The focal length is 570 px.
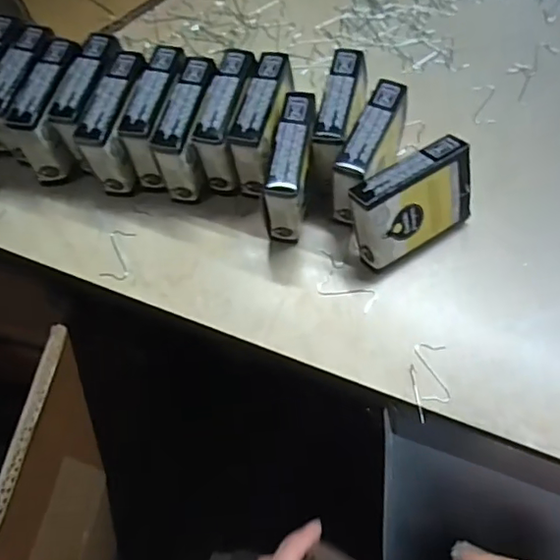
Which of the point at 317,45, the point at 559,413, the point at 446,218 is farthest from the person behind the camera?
the point at 317,45

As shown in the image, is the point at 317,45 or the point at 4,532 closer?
the point at 4,532

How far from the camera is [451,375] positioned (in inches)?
12.58

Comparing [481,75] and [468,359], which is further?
[481,75]

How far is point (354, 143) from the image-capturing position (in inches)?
12.87

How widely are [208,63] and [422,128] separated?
154 millimetres

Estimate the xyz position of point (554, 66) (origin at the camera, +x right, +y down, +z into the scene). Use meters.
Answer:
(0.203, -0.158, 0.418)

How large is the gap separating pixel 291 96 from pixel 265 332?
142 millimetres

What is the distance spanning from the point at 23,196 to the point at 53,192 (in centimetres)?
2.1

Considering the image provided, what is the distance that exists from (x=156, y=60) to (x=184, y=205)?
9.2 cm

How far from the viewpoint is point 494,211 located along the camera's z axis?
0.37 m

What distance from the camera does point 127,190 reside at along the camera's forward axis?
1.246 feet

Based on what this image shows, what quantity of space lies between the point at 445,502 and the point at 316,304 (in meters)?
0.16

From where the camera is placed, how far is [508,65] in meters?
0.42

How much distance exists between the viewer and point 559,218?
1.186 feet

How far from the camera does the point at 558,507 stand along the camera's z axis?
0.32 m

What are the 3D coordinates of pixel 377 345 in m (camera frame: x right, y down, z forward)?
(0.058, 0.039, 0.331)

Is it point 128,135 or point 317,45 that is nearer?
point 128,135

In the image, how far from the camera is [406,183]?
0.31 m

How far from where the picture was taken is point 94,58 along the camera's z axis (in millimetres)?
368

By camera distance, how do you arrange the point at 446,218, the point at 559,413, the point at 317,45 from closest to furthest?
the point at 559,413 → the point at 446,218 → the point at 317,45

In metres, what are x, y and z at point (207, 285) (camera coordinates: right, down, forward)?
(-0.045, 0.004, 0.356)

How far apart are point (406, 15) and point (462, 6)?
0.146ft
